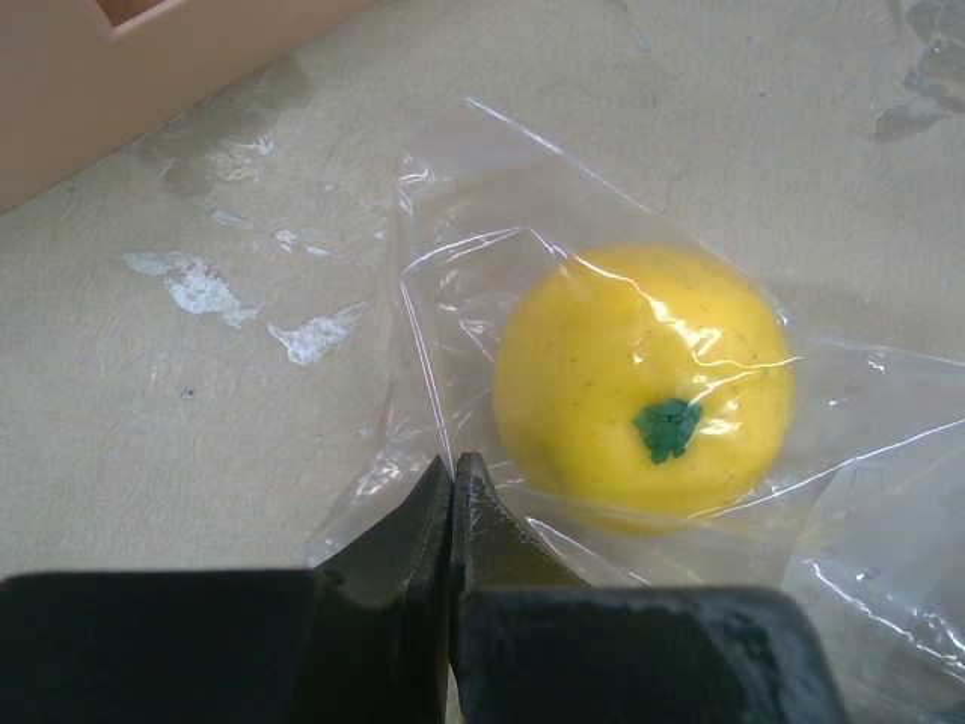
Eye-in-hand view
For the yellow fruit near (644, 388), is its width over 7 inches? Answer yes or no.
no

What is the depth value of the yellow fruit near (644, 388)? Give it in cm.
The distance between the lens and the yellow fruit near (644, 388) is 13.6 centimetres.

